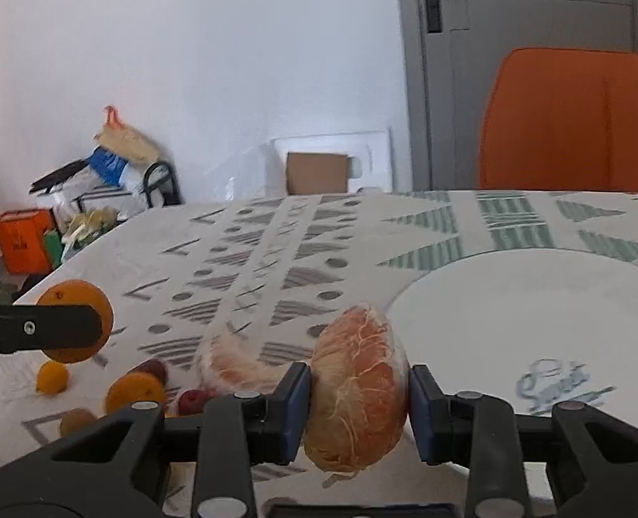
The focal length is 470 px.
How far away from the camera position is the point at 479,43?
1459 millimetres

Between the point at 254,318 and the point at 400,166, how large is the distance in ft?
4.908

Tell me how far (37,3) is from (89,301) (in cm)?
232.1

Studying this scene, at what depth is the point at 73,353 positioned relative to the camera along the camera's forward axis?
0.624 ft

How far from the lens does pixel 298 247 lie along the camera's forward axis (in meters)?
0.442

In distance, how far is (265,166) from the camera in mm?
1700

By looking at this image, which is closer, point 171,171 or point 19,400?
point 19,400

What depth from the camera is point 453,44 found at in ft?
4.872

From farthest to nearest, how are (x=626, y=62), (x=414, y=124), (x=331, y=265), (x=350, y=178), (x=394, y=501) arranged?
(x=350, y=178), (x=414, y=124), (x=626, y=62), (x=331, y=265), (x=394, y=501)

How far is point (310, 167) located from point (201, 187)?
1.684 ft

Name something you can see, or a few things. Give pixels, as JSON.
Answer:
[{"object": "kiwi", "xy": [78, 420]}]

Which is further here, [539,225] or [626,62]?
[626,62]

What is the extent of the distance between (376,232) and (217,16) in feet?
5.093

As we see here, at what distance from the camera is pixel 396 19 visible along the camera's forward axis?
4.907 feet

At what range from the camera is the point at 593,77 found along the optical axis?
0.661 metres

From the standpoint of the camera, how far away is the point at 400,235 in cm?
43.6

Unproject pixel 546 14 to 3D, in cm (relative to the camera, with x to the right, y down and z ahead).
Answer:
(77.1, -86.0, 134.5)

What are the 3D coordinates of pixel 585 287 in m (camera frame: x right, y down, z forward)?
(0.177, 0.019, 0.278)
